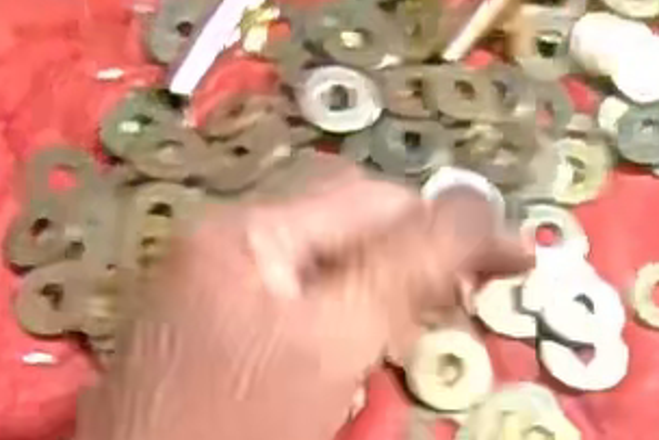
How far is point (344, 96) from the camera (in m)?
0.435
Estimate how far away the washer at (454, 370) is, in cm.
40.7
